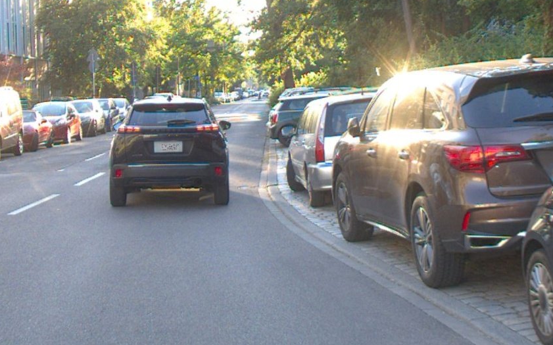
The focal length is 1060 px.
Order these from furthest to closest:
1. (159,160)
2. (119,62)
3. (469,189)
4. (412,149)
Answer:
(119,62), (159,160), (412,149), (469,189)

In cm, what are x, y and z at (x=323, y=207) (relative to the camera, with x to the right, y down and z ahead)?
(64, 44, 1441)

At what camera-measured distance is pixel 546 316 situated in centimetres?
658

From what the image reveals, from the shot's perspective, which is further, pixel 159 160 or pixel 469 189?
pixel 159 160

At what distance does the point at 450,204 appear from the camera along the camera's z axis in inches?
312

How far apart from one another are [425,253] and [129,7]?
7078cm

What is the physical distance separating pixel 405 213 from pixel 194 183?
6.03 meters

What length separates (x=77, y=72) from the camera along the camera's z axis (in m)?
74.9

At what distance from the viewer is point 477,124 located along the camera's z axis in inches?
308

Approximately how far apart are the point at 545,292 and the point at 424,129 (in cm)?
256

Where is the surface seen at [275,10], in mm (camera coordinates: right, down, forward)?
(-70, -11292, 76866)

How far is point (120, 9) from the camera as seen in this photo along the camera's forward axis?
72568 mm

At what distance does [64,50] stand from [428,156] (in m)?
67.2

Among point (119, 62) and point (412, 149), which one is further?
point (119, 62)

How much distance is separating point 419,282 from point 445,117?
1.42 meters

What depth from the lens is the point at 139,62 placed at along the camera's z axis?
3011 inches

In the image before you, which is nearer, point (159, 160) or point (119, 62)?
point (159, 160)

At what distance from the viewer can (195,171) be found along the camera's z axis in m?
14.8

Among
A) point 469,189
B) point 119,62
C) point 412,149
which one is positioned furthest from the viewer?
point 119,62

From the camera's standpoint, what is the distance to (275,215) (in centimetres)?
1437

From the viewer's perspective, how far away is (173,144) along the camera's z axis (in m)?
14.8

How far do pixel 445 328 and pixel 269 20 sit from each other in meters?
69.1

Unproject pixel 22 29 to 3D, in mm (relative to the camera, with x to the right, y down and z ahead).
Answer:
(-18186, -9749, 75382)
